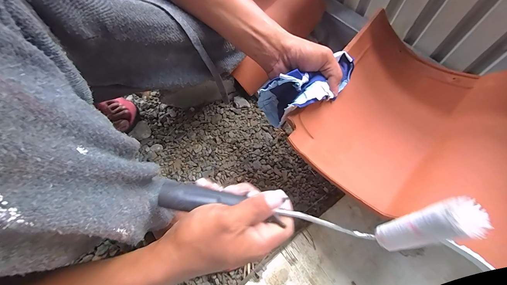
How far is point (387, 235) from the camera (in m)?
0.21
